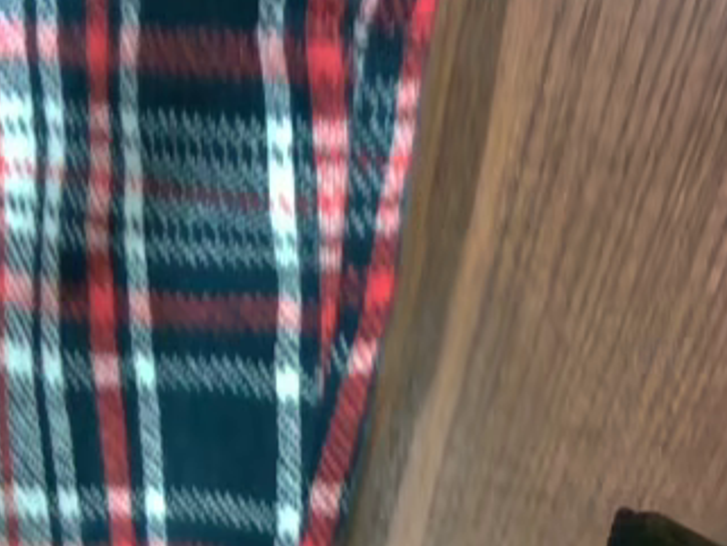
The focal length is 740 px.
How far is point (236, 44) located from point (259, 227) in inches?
0.99

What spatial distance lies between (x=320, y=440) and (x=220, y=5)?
6.7cm

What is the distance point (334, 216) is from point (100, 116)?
3.6 cm

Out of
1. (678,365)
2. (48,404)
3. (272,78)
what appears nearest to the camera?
(272,78)

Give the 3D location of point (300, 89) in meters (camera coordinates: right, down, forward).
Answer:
(-0.008, -0.023, 0.093)

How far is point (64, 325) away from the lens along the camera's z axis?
110 mm

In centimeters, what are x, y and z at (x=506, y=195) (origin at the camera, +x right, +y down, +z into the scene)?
(2.5, -1.4, 13.8)

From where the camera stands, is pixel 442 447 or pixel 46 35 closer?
pixel 46 35

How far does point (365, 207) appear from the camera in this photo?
102 millimetres

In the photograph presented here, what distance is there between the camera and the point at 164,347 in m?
0.11

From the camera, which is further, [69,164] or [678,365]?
[678,365]

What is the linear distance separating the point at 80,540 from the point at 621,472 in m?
0.11

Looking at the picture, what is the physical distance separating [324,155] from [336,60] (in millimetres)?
12

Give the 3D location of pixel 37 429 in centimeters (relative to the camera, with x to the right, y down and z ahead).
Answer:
(-5.4, 2.6, 11.6)

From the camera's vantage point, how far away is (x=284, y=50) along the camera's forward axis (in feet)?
0.30

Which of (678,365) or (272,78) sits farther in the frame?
(678,365)

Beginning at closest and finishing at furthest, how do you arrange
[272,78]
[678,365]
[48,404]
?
1. [272,78]
2. [48,404]
3. [678,365]

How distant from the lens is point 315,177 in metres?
0.10

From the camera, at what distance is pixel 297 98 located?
9.4 centimetres

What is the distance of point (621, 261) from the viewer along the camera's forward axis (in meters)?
0.14

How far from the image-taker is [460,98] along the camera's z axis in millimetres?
131

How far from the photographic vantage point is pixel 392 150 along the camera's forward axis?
0.10 metres
